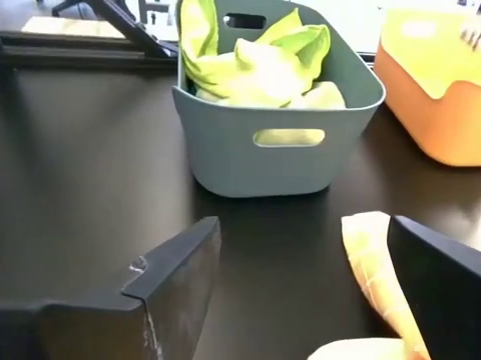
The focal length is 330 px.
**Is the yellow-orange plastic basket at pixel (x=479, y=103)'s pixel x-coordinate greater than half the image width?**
yes

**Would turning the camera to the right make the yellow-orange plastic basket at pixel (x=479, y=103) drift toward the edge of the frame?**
no

